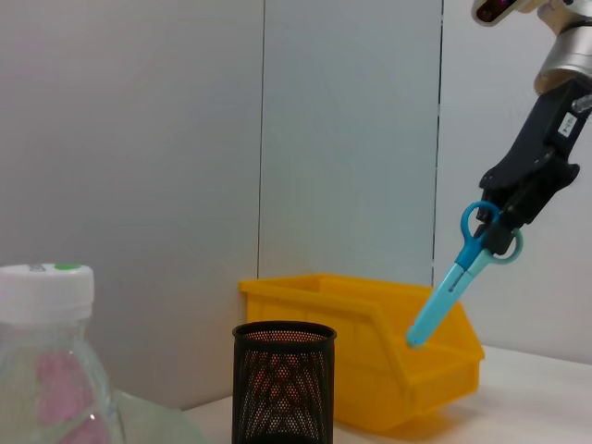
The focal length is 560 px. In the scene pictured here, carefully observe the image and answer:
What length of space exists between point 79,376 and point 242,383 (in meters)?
0.244

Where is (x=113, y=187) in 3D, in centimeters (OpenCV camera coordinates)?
(-15.4, -3.2, 49.6)

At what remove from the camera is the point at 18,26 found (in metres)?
0.432

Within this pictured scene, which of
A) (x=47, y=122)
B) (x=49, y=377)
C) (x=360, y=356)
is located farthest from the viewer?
(x=360, y=356)

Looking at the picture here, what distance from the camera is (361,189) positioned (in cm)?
77.8

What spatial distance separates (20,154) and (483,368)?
60.8 cm

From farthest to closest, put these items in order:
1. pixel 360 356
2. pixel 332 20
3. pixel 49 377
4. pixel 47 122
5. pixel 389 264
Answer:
1. pixel 389 264
2. pixel 332 20
3. pixel 360 356
4. pixel 47 122
5. pixel 49 377

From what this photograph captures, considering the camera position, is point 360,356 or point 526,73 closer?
point 360,356

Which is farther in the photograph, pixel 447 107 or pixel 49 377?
pixel 447 107

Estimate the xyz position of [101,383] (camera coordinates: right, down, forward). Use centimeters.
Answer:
(-6.5, 5.6, 19.8)

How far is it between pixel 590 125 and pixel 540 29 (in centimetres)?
16.0

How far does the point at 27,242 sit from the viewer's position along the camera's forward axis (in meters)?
0.443

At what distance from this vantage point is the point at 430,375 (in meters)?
0.496

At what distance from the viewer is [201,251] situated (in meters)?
0.573

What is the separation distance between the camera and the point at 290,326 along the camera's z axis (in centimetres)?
48.6

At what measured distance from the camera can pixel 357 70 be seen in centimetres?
75.8

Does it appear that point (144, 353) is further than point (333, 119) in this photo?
No

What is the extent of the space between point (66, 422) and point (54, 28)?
1.203 feet

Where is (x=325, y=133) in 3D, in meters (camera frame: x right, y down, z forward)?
(0.045, -0.115, 0.714)

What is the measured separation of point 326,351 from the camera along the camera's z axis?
425 mm

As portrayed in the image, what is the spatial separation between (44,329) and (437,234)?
813 millimetres

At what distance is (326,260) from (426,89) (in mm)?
356

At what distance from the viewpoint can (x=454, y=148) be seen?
911 millimetres
